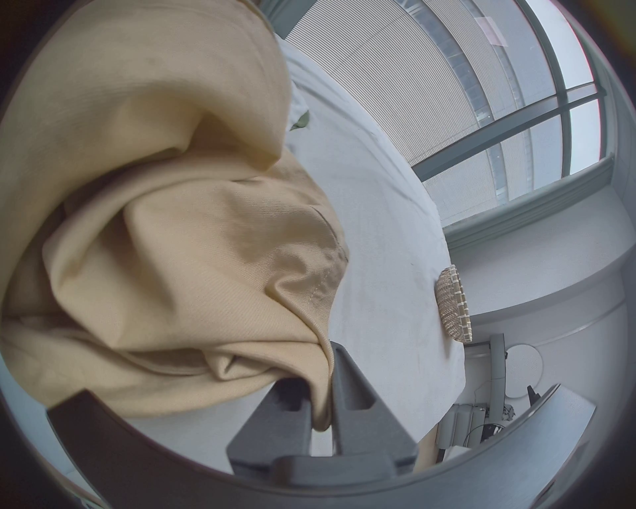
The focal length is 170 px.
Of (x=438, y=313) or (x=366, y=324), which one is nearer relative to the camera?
(x=366, y=324)

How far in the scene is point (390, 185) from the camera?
1.590 ft

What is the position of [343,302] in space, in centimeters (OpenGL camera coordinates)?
(3.4, -6.0, -21.0)

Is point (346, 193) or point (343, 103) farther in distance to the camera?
point (343, 103)

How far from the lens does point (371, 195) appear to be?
1.197 ft

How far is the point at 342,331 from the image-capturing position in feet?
0.637

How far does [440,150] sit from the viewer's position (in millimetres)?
1036

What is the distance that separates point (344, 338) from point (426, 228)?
0.686 m

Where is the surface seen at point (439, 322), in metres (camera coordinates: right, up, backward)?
(0.371, -0.207, -0.430)

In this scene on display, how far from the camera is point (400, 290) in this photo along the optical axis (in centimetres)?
32.6

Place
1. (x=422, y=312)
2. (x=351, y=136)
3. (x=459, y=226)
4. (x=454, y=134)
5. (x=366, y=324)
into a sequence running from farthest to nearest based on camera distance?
(x=459, y=226) > (x=454, y=134) > (x=351, y=136) > (x=422, y=312) > (x=366, y=324)

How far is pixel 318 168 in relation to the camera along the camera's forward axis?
26.2 cm

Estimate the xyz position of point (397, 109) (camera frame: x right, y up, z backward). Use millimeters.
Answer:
(537, 966, -859)

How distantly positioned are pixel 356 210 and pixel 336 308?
0.594 ft

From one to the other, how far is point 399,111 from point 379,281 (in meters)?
1.250

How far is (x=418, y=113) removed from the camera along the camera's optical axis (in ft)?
2.776

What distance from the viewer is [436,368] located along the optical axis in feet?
1.167

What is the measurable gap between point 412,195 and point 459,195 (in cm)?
102.7

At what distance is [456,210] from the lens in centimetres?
134.5

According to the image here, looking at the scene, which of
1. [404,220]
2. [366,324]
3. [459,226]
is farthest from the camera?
[459,226]

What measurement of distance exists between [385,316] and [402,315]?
2.78 inches

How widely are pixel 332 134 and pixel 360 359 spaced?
0.434 meters

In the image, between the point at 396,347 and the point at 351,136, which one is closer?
the point at 396,347
